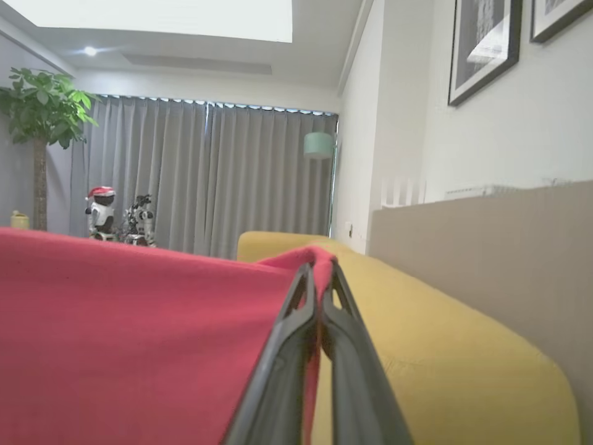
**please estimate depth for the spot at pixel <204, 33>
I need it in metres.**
Approx. 2.784 metres.

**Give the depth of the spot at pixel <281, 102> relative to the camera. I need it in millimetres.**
Approx. 3605 millimetres.

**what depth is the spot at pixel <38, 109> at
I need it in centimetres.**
Approx. 271.3 centimetres.

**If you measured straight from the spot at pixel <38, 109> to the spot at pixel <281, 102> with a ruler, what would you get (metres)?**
Approx. 2.241 metres.

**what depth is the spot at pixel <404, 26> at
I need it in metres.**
Approx. 1.684 metres.

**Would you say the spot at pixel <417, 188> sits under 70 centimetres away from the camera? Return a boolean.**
False

